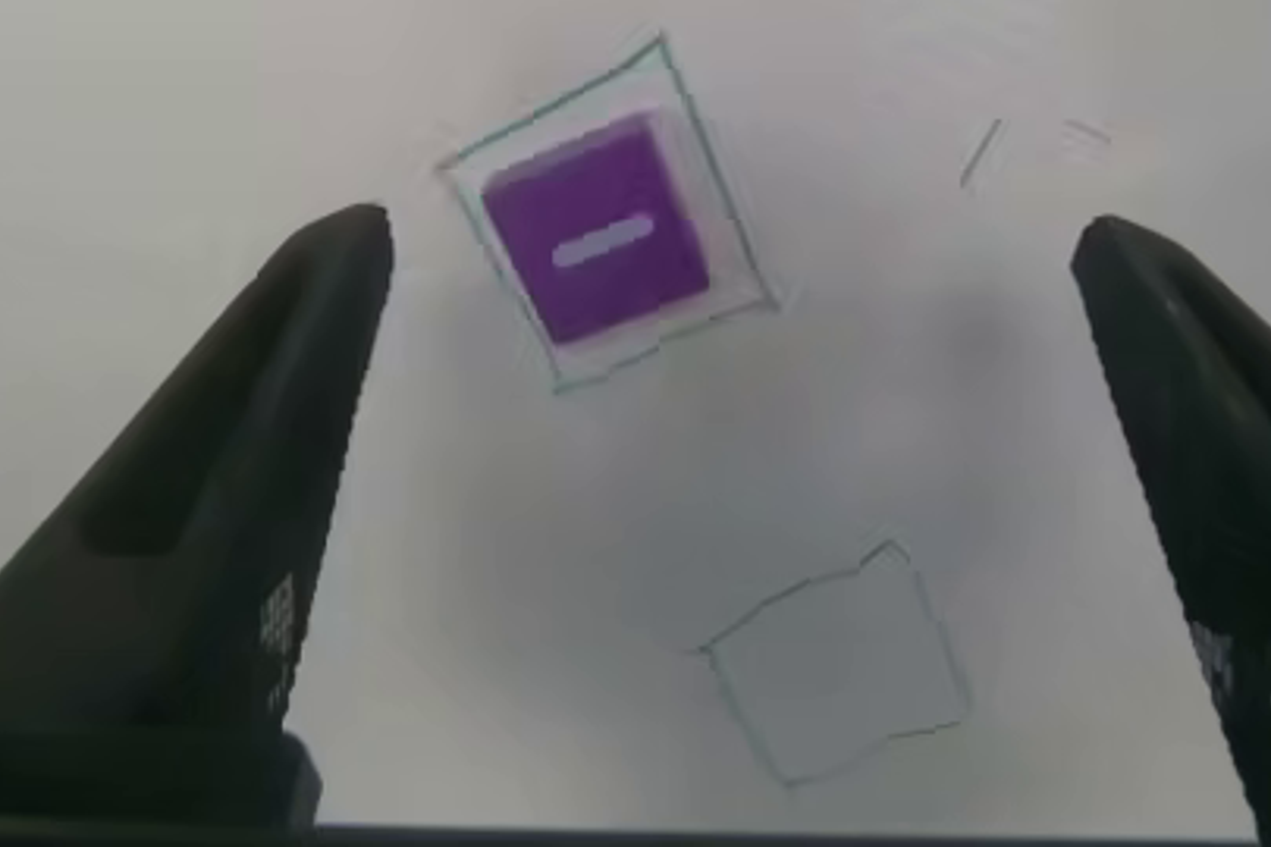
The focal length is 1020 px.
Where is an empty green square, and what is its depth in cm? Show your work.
Location: (833, 660)
Edge pixels: (738, 720), (939, 623)
Apparent span = sqrt((939 - 738)^2 + (720 - 623)^2) = 223 px
Actual span ≈ 4.9 cm
Distance = focal length * actual span / apparent span = 1020 * 4.9 / 223 = 22.4 cm
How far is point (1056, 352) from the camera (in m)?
0.194
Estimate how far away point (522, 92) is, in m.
0.176
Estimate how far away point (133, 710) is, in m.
0.068
